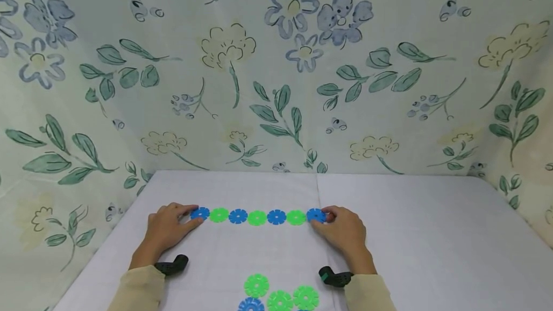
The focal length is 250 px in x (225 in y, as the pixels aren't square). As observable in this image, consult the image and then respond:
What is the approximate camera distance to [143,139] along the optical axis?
71.6 centimetres

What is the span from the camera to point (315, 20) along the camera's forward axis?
47.9cm

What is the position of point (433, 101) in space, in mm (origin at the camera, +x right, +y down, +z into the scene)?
(380, -145, 605)

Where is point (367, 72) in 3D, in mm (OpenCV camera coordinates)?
(204, -207, 563)

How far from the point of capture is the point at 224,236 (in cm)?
60.1

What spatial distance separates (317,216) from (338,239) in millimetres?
103

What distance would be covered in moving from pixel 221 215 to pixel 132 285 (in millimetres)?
242

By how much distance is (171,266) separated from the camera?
511mm

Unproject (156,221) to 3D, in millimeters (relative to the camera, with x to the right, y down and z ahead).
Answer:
(-277, 169, 589)

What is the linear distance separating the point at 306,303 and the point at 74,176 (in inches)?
20.99

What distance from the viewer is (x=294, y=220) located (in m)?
0.635

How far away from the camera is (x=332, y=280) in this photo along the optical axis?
0.487m

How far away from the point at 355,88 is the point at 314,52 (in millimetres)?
143

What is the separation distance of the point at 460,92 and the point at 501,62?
0.298 ft

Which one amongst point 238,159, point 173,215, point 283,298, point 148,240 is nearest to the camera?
point 283,298

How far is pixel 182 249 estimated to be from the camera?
0.569 m

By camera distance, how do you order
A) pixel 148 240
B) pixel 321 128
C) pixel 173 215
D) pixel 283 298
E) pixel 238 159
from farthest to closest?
pixel 238 159
pixel 321 128
pixel 173 215
pixel 148 240
pixel 283 298

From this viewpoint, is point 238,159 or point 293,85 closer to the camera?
point 293,85

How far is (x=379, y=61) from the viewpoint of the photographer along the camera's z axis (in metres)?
0.545

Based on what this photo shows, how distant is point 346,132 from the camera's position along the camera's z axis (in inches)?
26.62

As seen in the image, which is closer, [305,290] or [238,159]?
[305,290]

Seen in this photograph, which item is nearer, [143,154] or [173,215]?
[173,215]

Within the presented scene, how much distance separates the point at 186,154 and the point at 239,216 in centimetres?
26.8
